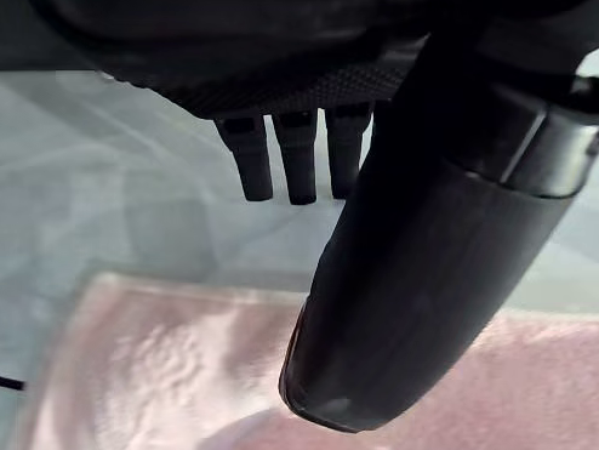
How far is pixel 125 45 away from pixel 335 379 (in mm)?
61

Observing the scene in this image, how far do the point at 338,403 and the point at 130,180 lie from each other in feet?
0.78

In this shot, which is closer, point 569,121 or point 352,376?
point 569,121

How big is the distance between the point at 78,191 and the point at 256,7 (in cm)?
25.6

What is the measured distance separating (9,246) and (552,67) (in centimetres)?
30.1

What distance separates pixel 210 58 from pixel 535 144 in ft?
0.15

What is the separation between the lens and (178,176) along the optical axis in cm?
25.6

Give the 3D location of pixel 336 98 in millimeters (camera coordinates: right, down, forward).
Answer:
(8, -26, 76)

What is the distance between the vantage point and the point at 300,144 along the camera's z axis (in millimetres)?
145

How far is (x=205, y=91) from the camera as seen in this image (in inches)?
2.73

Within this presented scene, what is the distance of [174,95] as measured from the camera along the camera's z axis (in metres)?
0.07

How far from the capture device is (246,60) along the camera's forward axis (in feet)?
0.19

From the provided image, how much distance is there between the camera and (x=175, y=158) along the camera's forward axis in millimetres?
263

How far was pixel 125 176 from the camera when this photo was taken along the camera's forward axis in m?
0.26

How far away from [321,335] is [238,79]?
4.6cm

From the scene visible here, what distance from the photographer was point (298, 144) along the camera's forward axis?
5.73 inches

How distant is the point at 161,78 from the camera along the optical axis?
0.208 feet

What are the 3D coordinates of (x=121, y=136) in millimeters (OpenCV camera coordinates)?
(-126, -62, 275)

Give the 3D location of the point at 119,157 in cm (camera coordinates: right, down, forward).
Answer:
(-12.5, -4.7, 26.8)
